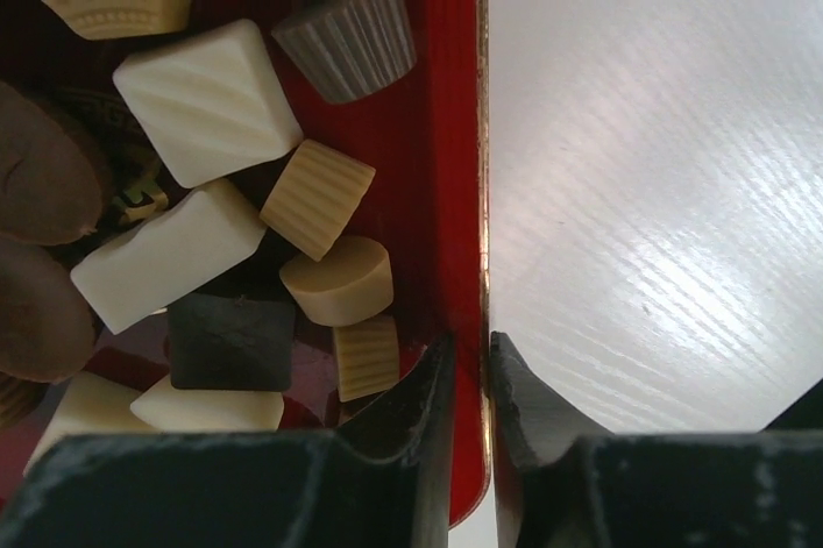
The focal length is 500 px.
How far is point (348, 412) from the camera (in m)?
0.131
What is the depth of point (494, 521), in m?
0.202
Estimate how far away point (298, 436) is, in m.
0.034
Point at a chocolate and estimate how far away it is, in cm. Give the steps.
Position in the image: (48, 192)
Edge pixels: (47, 102), (47, 244)
Apparent size = 244 − 102 = 142 px
True size ≈ 2.6 cm
Depth = focal length × true size ÷ apparent size = 500 × 2.6 ÷ 142 = 9.2 cm
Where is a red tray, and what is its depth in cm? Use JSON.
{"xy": [408, 128], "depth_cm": 11.1}
